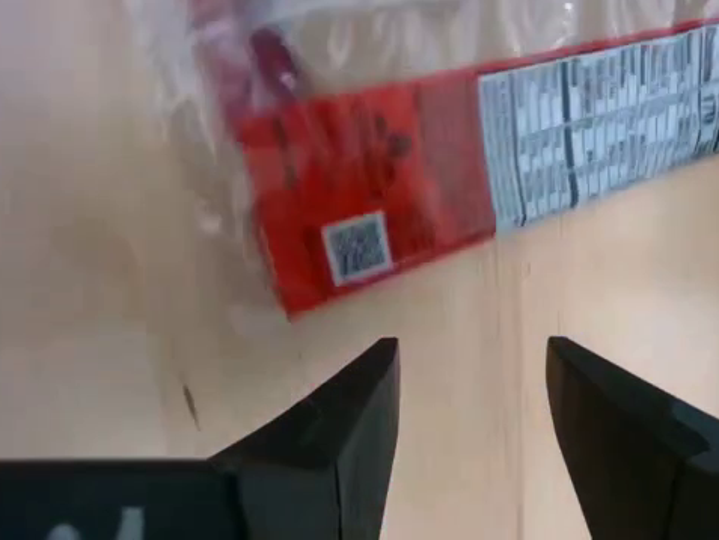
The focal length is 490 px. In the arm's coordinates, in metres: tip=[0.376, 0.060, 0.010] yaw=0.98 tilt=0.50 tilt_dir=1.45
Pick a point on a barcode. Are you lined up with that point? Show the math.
Barcode: at (356, 239)
Going straight down, the gripper lands at: (435, 330)
Error right in the image ≈ -0.026 m
Error up in the image ≈ 0.026 m
Image right, in the arm's axes = (cos(yaw), sin(yaw)) = (cos(0.98), sin(0.98)) = (0.557, 0.830)
Image up, in the arm's axes = (-sin(yaw), cos(yaw)) = (-0.830, 0.557)
Move = error right × image right + error up × image up = -0.026 × (0.557, 0.830) + 0.026 × (-0.830, 0.557) = (-0.036, -0.007) m
New position = tip + move = (0.376, 0.060) + (-0.036, -0.007) = (0.340, 0.053) m
Distance to move = √((-0.036)² + (-0.007)²) = 0.037 m
Lined up (within 0.02 m)? 0.037 ≥ 0.02, so no
